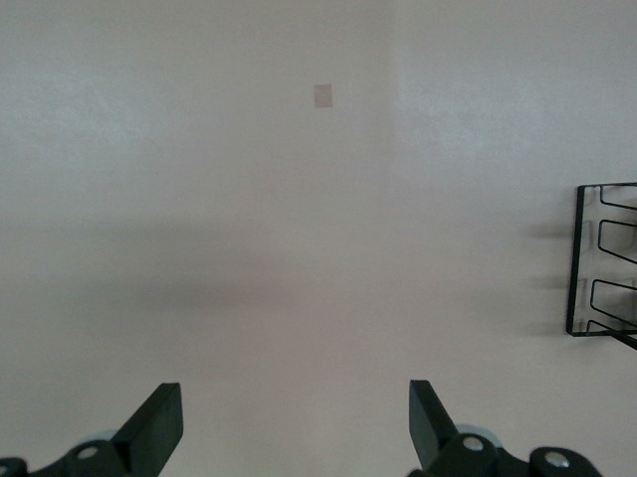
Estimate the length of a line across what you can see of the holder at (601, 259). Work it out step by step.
True size: about 22.8 cm
Edge pixels: (601, 184), (601, 335)
Size in the image = 335 - 184 = 151 px
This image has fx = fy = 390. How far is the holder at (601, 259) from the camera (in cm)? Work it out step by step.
Distance from the camera = focal length * true size / size in the image = 390 * 22.8 / 151 = 58.9 cm
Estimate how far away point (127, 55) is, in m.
0.505
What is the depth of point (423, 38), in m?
0.502
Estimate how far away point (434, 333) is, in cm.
58.4
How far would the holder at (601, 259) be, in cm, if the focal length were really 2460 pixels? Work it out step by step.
Distance from the camera = focal length * true size / size in the image = 2460 * 22.8 / 151 = 371.4 cm
